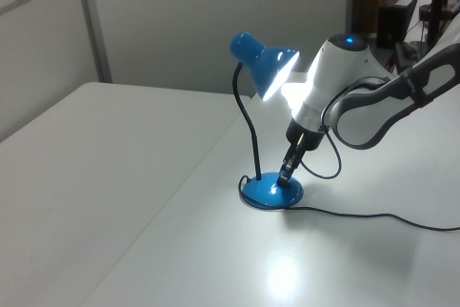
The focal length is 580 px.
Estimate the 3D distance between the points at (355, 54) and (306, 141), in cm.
20.3
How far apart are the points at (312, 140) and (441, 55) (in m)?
0.322
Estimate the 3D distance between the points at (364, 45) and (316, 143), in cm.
21.5
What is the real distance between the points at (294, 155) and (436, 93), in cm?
33.5
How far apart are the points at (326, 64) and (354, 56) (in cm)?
5.1
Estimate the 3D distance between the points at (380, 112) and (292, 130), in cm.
23.4
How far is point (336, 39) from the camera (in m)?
1.025
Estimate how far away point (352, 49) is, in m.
1.009
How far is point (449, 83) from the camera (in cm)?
90.5
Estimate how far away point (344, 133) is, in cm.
99.3
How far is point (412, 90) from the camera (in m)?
0.923
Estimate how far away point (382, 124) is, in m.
0.968
